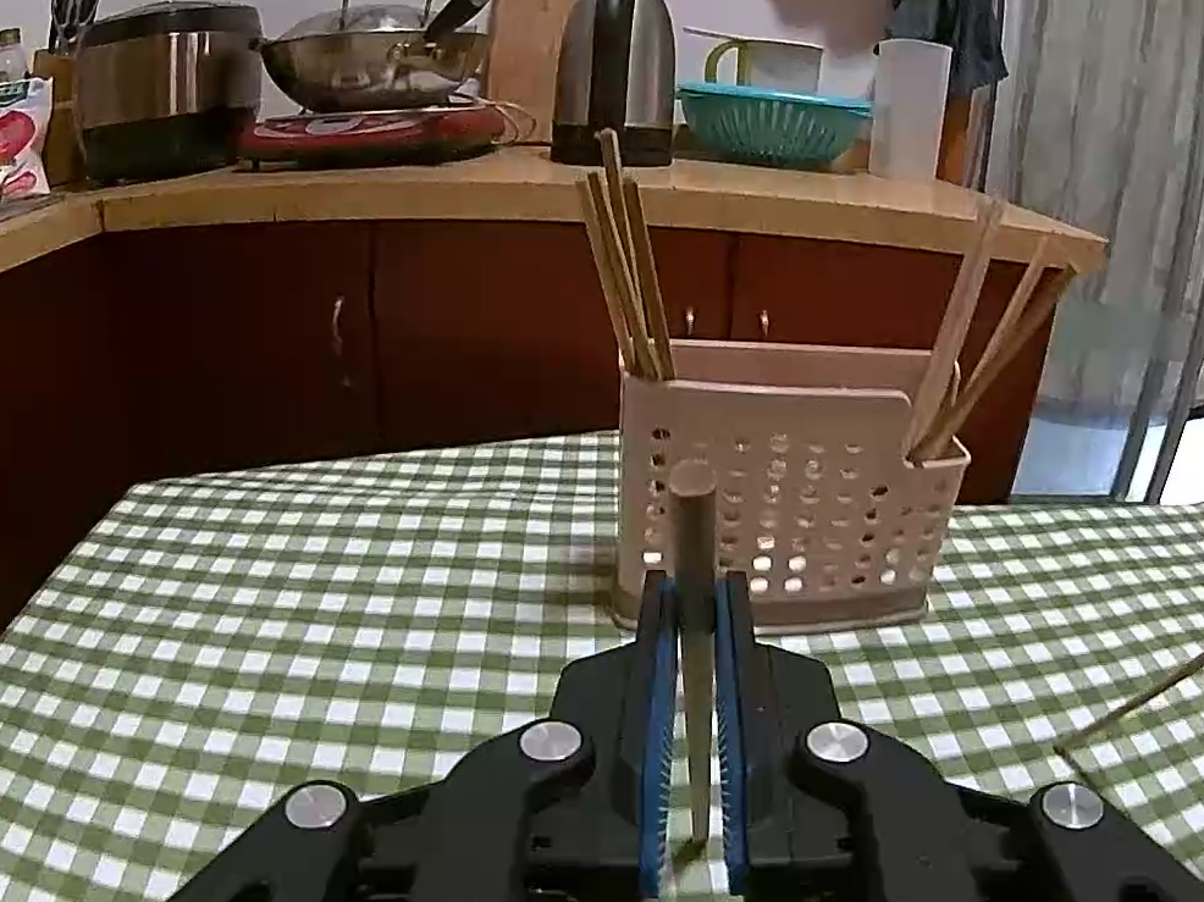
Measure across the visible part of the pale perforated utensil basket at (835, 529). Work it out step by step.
Physical span ≈ 15.7 cm
Opposite edges: (786, 630), (797, 345)
Apparent span = √((797 − 786)² + (630 − 345)²) = 285 px
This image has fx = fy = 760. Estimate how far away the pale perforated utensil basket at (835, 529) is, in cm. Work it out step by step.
Distance from the camera = focal length × physical span / apparent span = 760 × 15.7 / 285 = 41.9 cm
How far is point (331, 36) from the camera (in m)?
0.747
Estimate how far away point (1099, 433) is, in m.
1.738
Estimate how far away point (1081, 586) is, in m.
0.460
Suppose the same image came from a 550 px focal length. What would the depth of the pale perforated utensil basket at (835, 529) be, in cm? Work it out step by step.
Distance from the camera = focal length × physical span / apparent span = 550 × 15.7 / 285 = 30.3 cm
